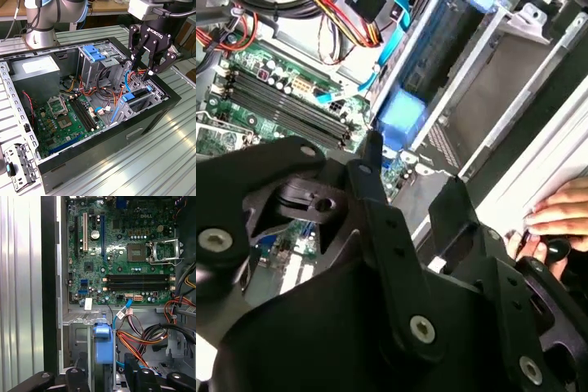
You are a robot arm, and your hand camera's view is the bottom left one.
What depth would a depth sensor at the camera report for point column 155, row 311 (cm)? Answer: 38.9 centimetres
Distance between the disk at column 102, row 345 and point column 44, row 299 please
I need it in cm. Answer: 10.2 centimetres
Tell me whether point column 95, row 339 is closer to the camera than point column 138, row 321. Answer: yes
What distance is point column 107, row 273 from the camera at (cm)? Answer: 38.0 centimetres
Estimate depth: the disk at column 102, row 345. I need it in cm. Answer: 22.2 centimetres
